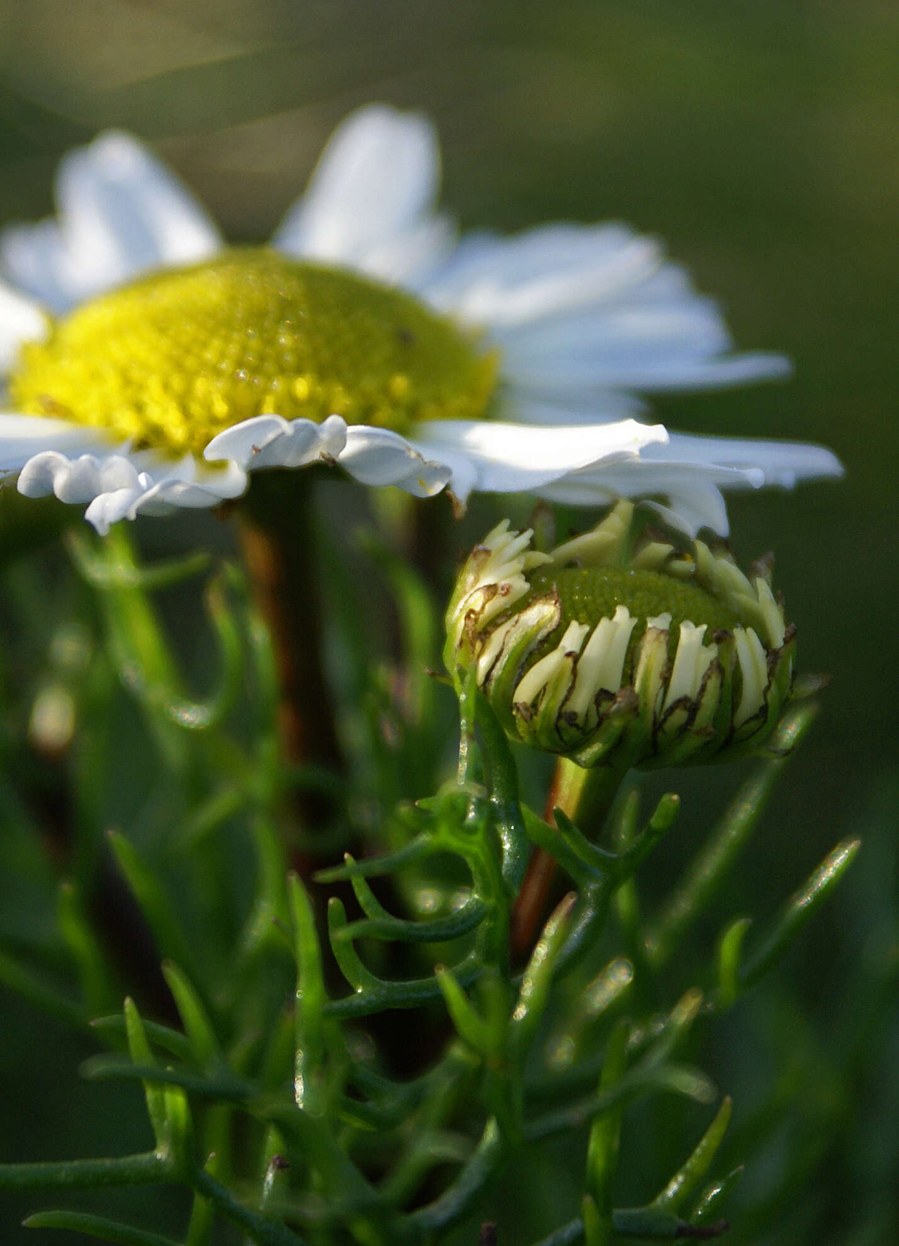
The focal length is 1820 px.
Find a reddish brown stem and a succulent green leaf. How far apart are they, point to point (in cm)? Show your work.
Reddish brown stem: at (291, 618), depth ≈ 5.6 cm
Succulent green leaf: at (799, 911), depth ≈ 4.6 cm
Gap across the image ≈ 1.6 cm
Depth gap = 5.6 − 4.6 = 1.0 cm
Distance = √(gap across the image² + depth gap²) = √(1.6² + 1.0²) = 1.9 cm
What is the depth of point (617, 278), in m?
0.068
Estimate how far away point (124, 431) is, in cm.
5.4
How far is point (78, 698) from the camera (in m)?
0.066
